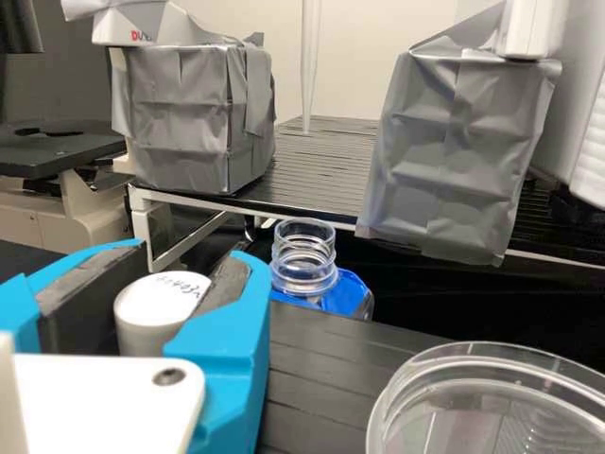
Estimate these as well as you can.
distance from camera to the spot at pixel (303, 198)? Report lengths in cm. 34.5
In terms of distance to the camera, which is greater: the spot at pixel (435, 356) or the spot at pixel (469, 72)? spot at pixel (469, 72)
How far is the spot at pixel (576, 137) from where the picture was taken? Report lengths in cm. 24.1
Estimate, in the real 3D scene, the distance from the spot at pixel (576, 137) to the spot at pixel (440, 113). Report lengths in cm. 8.0
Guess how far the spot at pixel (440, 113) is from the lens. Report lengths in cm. 23.7
